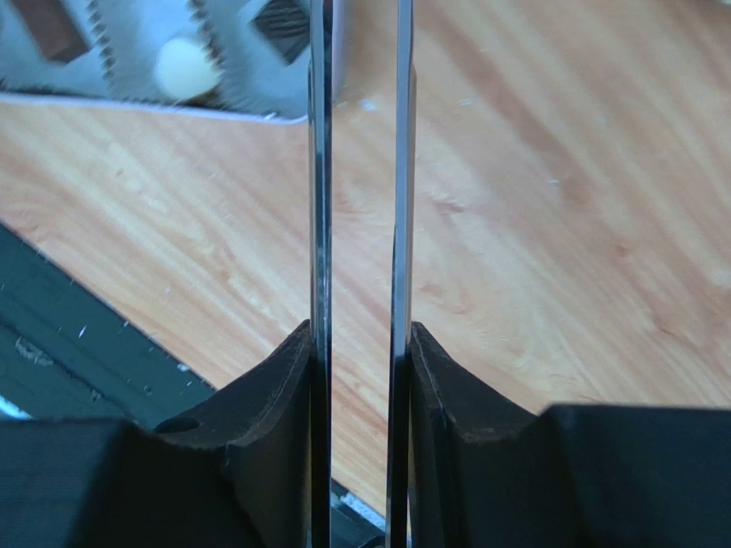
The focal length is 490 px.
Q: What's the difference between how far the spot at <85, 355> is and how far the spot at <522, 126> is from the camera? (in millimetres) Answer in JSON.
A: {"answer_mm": 66}
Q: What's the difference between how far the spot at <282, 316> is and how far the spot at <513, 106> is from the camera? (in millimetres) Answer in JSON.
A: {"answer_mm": 55}
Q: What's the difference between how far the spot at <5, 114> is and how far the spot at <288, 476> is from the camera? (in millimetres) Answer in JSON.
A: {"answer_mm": 199}
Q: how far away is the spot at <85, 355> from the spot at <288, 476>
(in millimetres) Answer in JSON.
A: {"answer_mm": 316}
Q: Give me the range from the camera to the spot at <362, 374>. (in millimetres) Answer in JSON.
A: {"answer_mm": 339}
